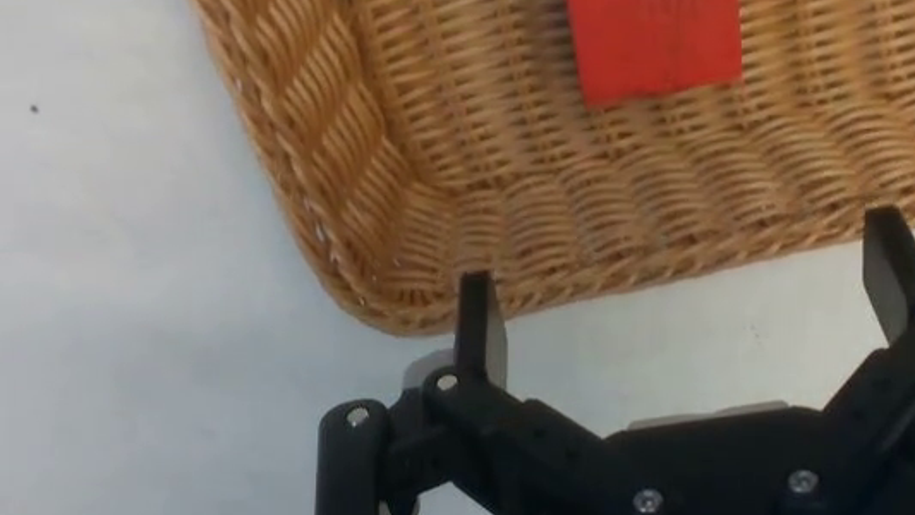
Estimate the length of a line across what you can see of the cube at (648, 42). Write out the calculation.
True size ≈ 4.9 cm
Opposite edges: (574, 42), (740, 42)
Size in pixels = 740 − 574 = 166 px
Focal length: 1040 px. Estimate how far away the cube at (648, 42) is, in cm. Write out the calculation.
Distance = focal length × true size / size in pixels = 1040 × 4.9 / 166 = 30.7 cm
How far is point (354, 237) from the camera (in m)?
0.36
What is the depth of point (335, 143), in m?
0.36
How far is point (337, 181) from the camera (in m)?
0.36
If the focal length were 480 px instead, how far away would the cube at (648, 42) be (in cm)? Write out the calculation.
Distance = focal length × true size / size in pixels = 480 × 4.9 / 166 = 14.2 cm
